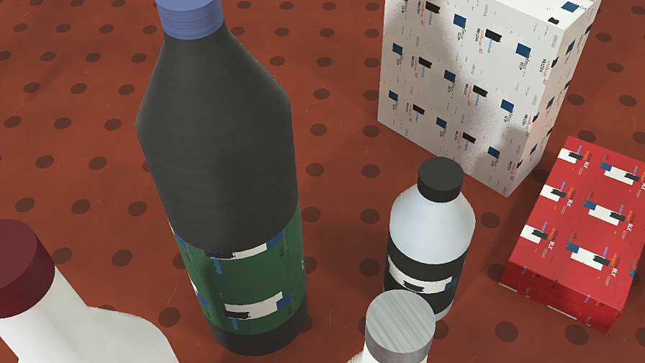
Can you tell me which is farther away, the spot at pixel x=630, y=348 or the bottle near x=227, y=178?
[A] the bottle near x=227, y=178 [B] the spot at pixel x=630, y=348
[B] the spot at pixel x=630, y=348
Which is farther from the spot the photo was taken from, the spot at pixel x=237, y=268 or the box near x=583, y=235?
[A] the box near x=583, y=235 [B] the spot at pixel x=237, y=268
[A] the box near x=583, y=235
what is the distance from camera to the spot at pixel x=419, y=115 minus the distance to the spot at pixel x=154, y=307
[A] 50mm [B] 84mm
[B] 84mm
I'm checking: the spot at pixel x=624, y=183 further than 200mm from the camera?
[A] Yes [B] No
[A] Yes
